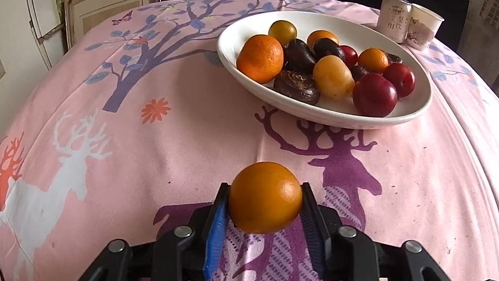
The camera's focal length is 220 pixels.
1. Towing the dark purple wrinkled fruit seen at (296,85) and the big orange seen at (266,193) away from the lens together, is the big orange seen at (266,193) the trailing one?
yes
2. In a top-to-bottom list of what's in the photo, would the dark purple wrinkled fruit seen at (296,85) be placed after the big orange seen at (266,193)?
no
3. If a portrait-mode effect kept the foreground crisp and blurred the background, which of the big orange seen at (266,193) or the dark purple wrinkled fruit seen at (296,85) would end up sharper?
the big orange
